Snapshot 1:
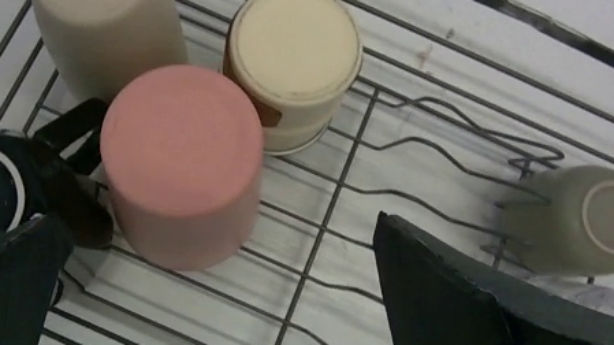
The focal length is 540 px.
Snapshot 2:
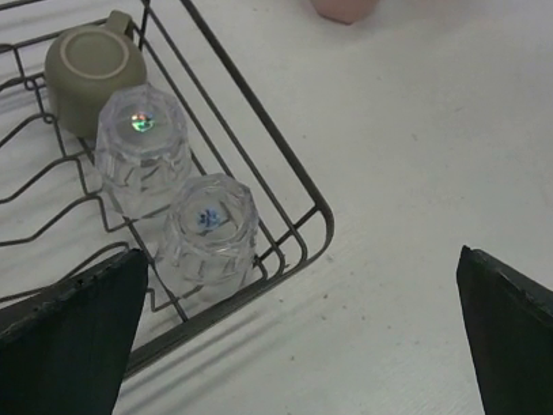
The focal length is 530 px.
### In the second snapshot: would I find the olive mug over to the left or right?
Left

